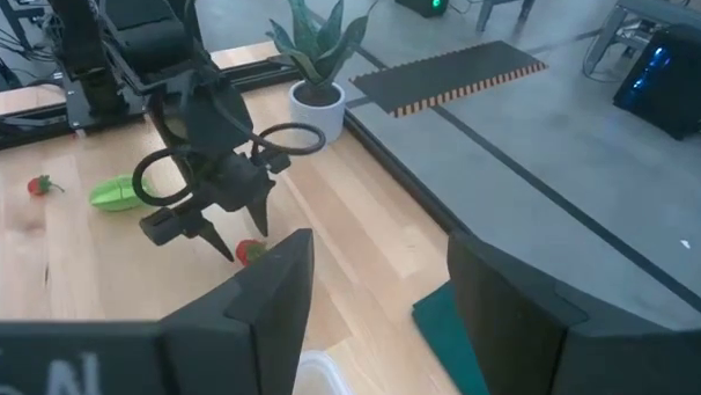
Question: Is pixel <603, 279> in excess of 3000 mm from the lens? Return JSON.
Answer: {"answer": false}

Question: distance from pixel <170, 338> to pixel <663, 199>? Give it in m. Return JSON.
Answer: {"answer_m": 2.509}

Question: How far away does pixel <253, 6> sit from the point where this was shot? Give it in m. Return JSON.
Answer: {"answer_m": 3.375}

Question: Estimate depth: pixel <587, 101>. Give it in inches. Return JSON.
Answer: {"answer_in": 102.1}

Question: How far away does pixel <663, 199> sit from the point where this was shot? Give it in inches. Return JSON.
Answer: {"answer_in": 76.6}

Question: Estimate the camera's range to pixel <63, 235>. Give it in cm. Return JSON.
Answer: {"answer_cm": 49.0}

